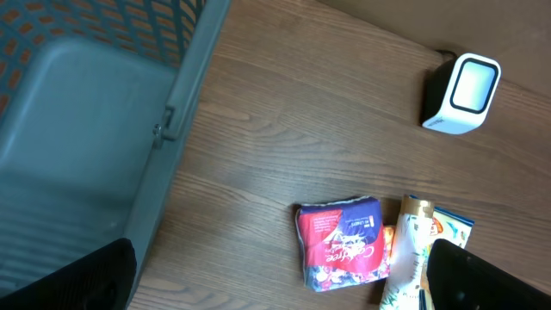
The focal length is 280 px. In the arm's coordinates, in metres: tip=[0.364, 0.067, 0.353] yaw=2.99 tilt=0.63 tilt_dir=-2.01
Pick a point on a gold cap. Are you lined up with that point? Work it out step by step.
Gold cap: pixel (416, 207)
Going straight down, the gripper lands at: (229, 209)
Error right in the picture ≈ 0.282 m
Error up in the picture ≈ 0.008 m
Picture right, in the arm's axes = (cos(yaw), sin(yaw)) = (cos(2.99), sin(2.99)) = (-0.989, 0.151)
Picture up, in the arm's axes = (-sin(yaw), cos(yaw)) = (-0.151, -0.989)
Move = error right × picture right + error up × picture up = 0.282 × (-0.989, 0.151) + 0.008 × (-0.151, -0.989) = (-0.280, 0.035) m
New position = tip + move = (0.364, 0.067) + (-0.280, 0.035) = (0.084, 0.102) m
Distance to move = √((-0.280)² + 0.035²) = 0.282 m
Lined up (within 0.02 m)? 0.282 ≥ 0.02, so no
